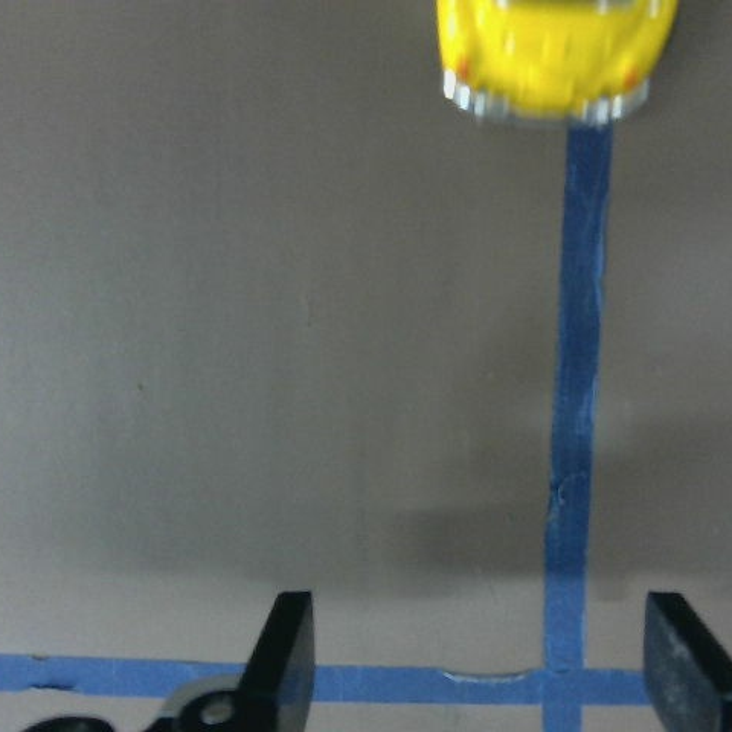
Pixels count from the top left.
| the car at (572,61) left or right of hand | Right |
